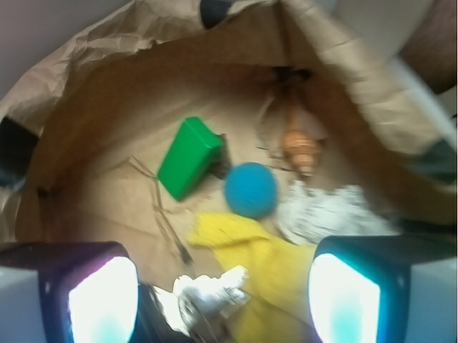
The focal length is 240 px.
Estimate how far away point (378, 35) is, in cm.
19.6
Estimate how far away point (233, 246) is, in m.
0.177
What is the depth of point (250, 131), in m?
0.212
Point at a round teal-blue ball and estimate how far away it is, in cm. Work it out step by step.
Position in the image: (250, 189)
Edge pixels: (251, 162), (251, 217)
Size in pixels = 217 - 162 = 55 px
True size ≈ 4.1 cm
Depth = focal length × true size / size in pixels = 240 × 4.1 / 55 = 17.9 cm
